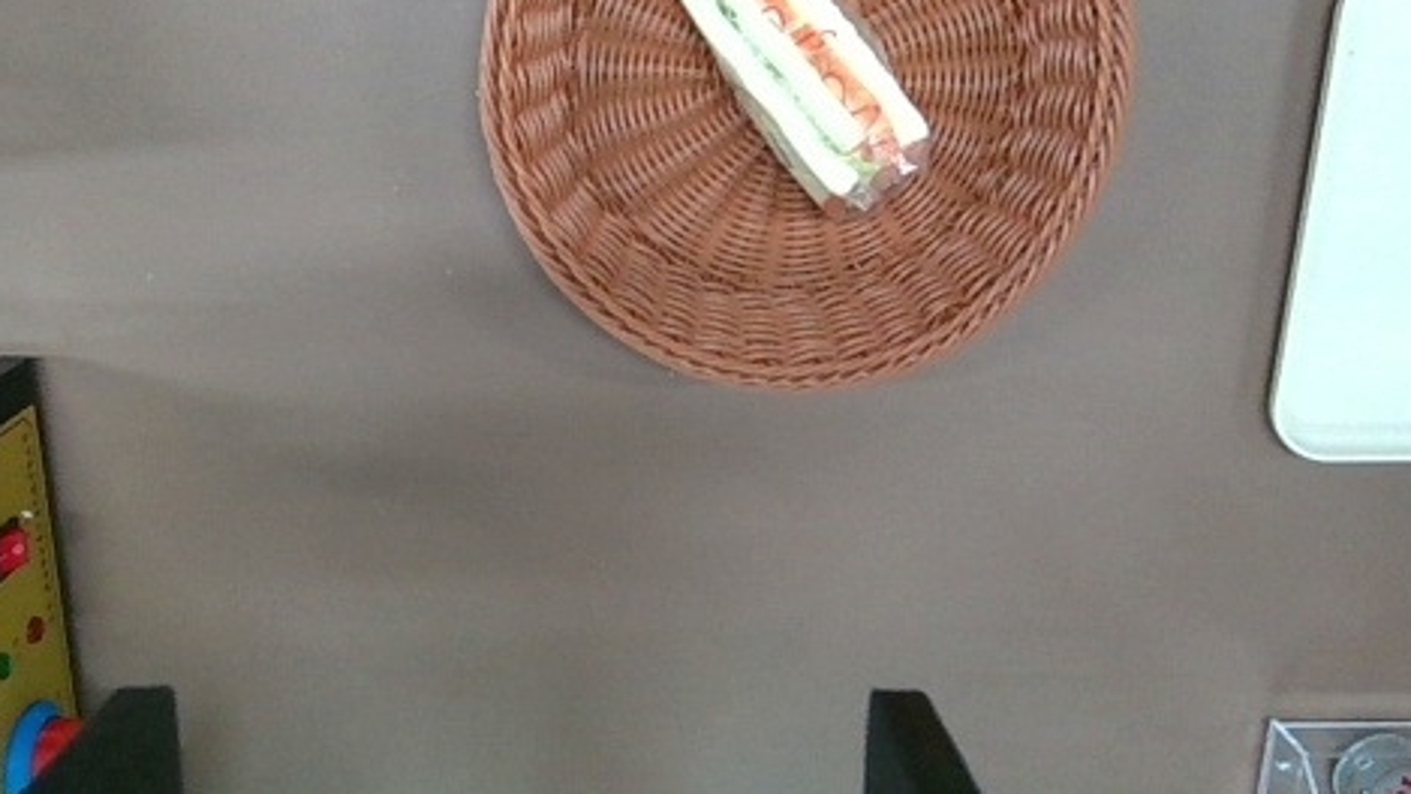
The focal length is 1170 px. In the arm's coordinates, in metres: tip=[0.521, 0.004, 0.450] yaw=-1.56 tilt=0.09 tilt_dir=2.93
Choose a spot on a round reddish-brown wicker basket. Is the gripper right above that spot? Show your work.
Round reddish-brown wicker basket: pixel (615, 200)
Where the gripper would land: (605, 225)
Gap right in the image ≈ 0.004 m
Gap up in the image ≈ 0.012 m
Image right, in the arm's axes = (cos(yaw), sin(yaw)) = (cos(-1.56), sin(-1.56)) = (0.011, -1.000)
Image up, in the arm's axes = (-sin(yaw), cos(yaw)) = (1.000, 0.011)
Move = gap right × image right + gap up × image up = 0.004 × (0.011, -1.000) + 0.012 × (1.000, 0.011) = (0.012, -0.004) m
Goal = tip + move = (0.521, 0.004) + (0.012, -0.004) = (0.533, 0.000) m
Length of the move = √(0.012² + (-0.004)²) = 0.013 m
Lined up (within 0.02 m)? 0.013 < 0.02, so yes
